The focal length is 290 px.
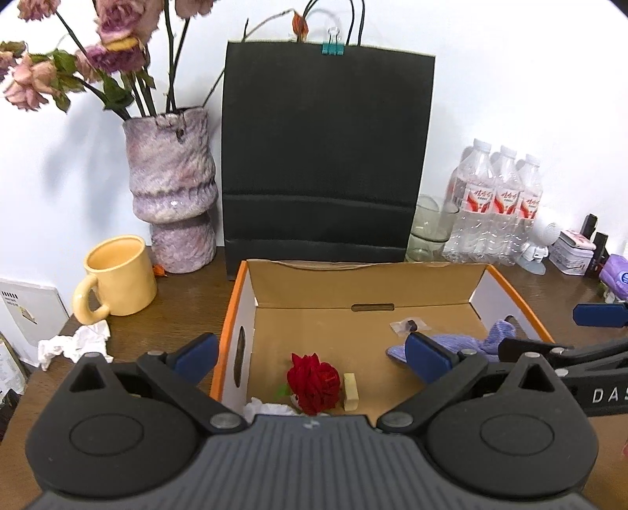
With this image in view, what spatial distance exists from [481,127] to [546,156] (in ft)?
0.60

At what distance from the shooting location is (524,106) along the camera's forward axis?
380 millimetres

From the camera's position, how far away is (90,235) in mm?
509

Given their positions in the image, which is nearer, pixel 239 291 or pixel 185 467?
pixel 185 467

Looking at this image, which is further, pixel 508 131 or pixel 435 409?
pixel 508 131

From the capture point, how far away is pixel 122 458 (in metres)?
0.04

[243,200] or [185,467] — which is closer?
[185,467]

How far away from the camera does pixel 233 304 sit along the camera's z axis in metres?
0.27

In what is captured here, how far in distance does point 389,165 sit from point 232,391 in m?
0.30

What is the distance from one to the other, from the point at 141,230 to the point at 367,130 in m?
0.45

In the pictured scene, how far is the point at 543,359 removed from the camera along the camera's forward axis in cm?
7.3

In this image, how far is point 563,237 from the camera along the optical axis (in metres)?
0.49

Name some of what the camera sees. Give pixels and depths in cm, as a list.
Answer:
- wooden table (185, 286): 40.4 cm
- cardboard box (361, 286): 36.5 cm
- yellow mug (118, 277): 30.9 cm
- small cream-coloured block (350, 391): 24.9 cm

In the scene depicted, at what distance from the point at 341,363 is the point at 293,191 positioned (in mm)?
216

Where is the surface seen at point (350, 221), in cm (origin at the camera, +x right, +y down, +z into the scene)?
(5.1, -5.6, 38.5)

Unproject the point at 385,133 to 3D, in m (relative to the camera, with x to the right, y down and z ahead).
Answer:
(0.088, -0.157, 0.323)

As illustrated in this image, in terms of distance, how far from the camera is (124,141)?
0.41 metres

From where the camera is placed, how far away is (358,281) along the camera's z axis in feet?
1.18
